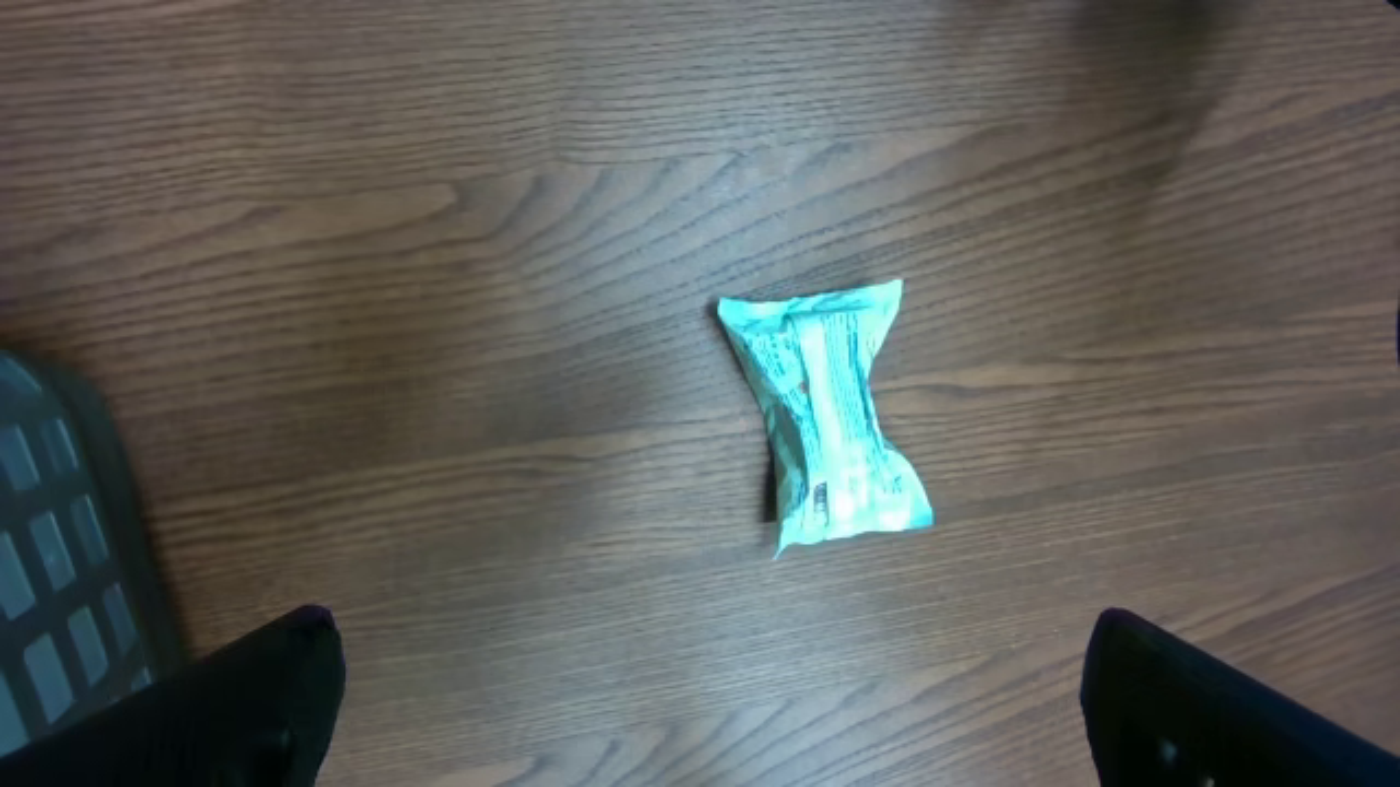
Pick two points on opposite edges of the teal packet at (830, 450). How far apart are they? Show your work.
Actual span: about 11.7 cm
Endpoints: (810, 297), (842, 535)
Apparent span = sqrt((842 - 810)^2 + (535 - 297)^2) = 240 px
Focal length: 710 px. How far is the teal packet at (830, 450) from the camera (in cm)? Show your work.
Depth = focal length * actual span / apparent span = 710 * 11.7 / 240 = 34.6 cm
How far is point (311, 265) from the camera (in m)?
0.315
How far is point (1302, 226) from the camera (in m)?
0.387
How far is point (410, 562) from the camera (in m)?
0.342
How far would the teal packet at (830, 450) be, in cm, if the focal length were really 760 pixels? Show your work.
Depth = focal length * actual span / apparent span = 760 * 11.7 / 240 = 37.0 cm
